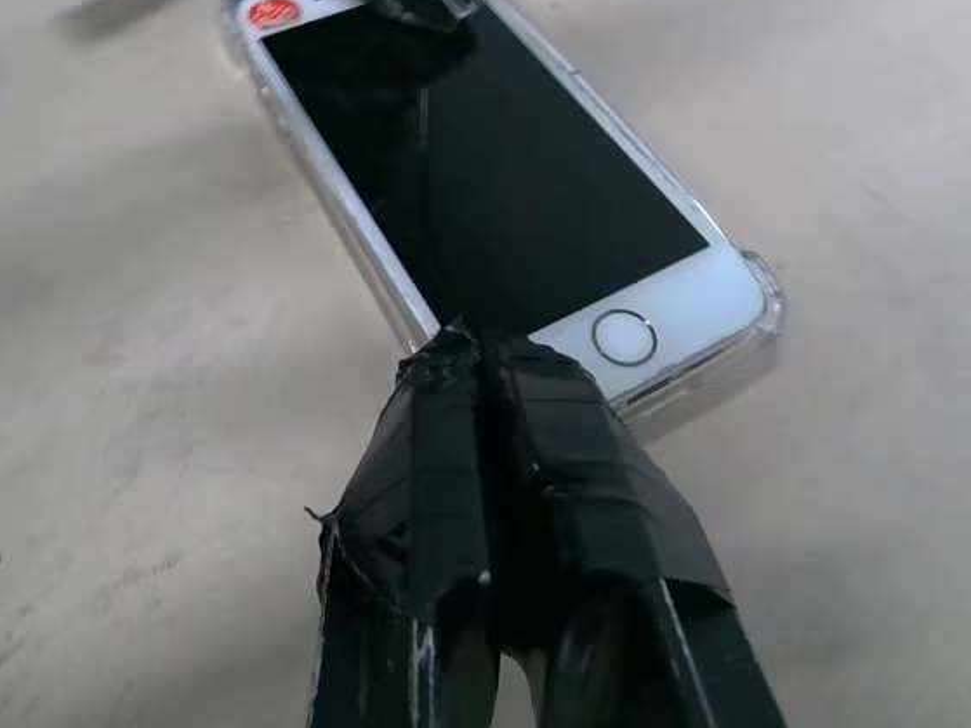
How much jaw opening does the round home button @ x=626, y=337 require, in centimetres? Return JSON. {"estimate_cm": 1.0}
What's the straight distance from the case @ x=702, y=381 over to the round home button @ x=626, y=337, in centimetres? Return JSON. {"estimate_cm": 1.4}
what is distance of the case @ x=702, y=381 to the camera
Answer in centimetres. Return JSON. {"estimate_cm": 11.1}
